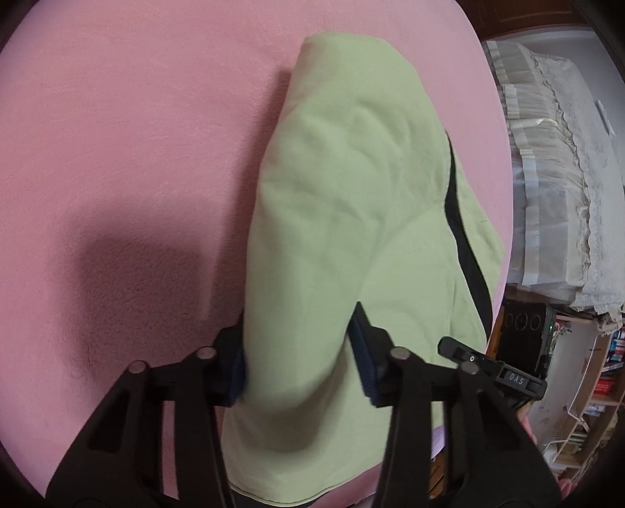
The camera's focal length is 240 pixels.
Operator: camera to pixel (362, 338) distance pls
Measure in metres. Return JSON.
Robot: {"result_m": 0.093}
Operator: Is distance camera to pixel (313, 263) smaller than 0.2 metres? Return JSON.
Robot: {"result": true}
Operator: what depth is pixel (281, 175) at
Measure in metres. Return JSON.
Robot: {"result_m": 0.092}
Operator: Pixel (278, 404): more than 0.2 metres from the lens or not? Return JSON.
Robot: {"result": false}
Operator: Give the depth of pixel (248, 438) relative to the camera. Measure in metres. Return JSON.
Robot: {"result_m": 0.093}
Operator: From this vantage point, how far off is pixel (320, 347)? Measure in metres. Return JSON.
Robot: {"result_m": 0.097}
